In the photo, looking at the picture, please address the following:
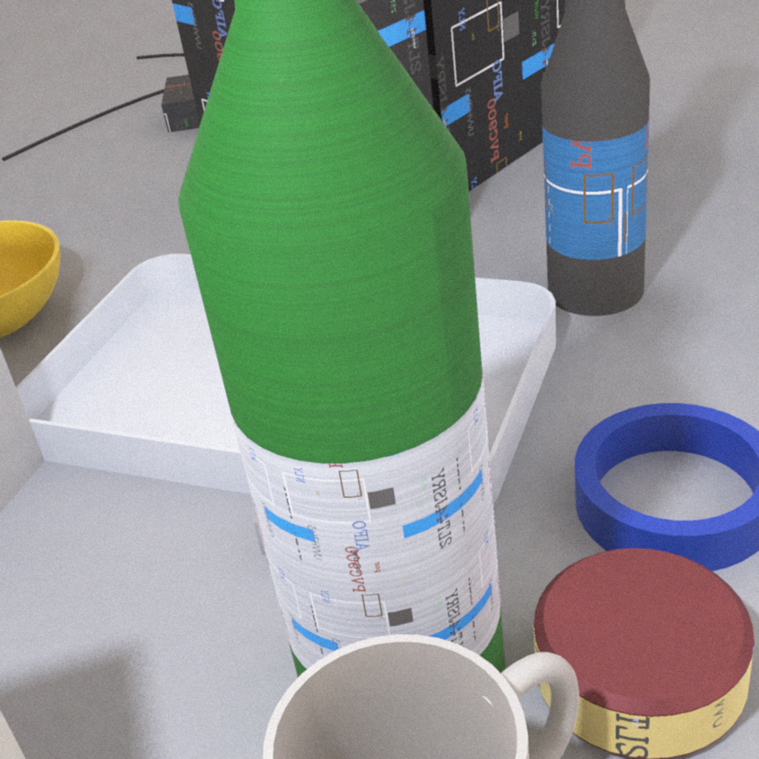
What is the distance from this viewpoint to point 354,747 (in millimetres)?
381

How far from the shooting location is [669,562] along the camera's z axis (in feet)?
1.48

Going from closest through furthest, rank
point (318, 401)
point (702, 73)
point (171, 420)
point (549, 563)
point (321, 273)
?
point (321, 273)
point (318, 401)
point (549, 563)
point (171, 420)
point (702, 73)

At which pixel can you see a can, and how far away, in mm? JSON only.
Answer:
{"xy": [648, 650], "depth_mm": 415}

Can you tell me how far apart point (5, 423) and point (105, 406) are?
76 mm

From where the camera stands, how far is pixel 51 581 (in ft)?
1.75

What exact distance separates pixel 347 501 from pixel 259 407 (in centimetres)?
4.2

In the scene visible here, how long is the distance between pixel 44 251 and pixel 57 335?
0.240ft

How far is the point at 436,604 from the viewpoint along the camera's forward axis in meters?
0.38

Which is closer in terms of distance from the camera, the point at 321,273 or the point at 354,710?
the point at 321,273

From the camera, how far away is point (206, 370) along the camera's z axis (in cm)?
66.2

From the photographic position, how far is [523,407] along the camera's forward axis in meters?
0.58

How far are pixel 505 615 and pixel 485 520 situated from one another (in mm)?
110

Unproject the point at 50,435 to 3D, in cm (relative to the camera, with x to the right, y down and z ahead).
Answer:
(-18.1, 3.1, 59.8)

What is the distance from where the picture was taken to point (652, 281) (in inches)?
27.12

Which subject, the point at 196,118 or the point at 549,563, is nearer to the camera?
the point at 549,563

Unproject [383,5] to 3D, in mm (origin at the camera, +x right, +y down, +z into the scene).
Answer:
(2, -211, 611)

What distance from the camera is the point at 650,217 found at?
2.477 feet
